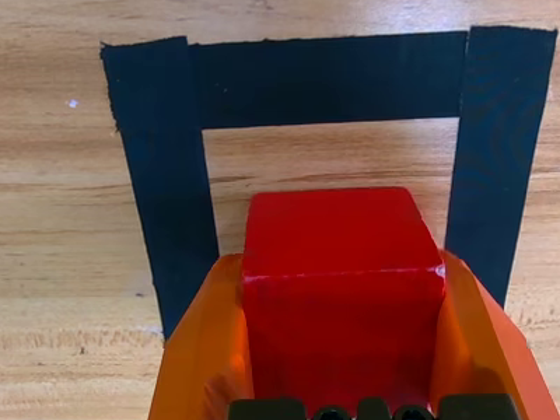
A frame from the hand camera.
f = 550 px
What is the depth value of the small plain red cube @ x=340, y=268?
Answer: 10.9 centimetres
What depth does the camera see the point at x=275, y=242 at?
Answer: 11.8 centimetres
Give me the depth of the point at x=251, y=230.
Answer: 12.2 centimetres
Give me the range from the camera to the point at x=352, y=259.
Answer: 11.1 centimetres
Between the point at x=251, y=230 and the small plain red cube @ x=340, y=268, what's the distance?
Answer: 2.4 centimetres
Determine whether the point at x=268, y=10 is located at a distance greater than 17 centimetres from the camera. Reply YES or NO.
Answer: NO
